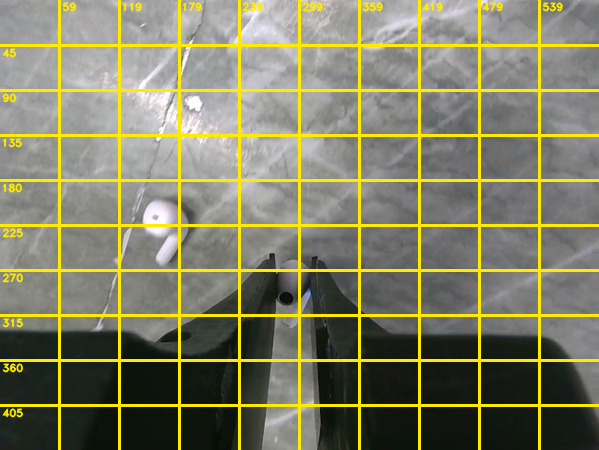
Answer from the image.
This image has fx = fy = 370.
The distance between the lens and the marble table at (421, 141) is 5.3 in.
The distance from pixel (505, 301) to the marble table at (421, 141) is 3.1 in.
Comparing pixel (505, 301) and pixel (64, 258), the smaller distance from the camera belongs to pixel (505, 301).
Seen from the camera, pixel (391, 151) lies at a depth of 5.4 in.
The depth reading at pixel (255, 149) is 5.7 in.
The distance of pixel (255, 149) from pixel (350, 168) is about 1.5 in.
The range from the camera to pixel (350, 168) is 5.6 in.
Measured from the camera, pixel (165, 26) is 5.2 in away.
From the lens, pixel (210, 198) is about 6.1 in away.
